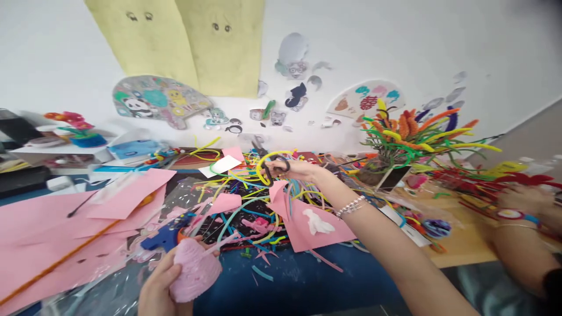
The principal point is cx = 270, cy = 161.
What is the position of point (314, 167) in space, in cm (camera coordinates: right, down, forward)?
(9.0, 1.7, 28.7)

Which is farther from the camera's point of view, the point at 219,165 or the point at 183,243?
the point at 219,165

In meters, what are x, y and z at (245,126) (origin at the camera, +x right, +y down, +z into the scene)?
(-0.109, -0.200, 0.592)

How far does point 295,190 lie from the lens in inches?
17.05

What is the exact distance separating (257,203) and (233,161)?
238 mm

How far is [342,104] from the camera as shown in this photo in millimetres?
562

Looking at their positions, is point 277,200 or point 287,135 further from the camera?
point 287,135

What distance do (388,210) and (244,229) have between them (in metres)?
0.430

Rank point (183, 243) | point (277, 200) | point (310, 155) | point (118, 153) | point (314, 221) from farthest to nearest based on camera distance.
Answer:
point (310, 155), point (118, 153), point (277, 200), point (314, 221), point (183, 243)

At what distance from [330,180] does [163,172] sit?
515 mm

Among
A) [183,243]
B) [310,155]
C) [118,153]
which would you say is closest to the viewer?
[183,243]

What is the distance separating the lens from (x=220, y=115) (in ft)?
1.806

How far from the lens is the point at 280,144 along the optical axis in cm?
67.6

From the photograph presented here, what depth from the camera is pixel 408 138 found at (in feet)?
1.375

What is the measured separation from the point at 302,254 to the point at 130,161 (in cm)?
65.6

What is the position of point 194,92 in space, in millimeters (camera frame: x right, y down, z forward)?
(-261, -311, 475)

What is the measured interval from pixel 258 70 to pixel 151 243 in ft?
2.139

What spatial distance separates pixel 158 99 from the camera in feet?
1.575

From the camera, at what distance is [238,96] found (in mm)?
500

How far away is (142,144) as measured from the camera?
0.525 metres

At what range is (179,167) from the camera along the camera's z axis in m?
0.534

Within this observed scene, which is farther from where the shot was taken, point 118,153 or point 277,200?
point 118,153

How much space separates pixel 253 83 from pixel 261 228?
1.889 feet
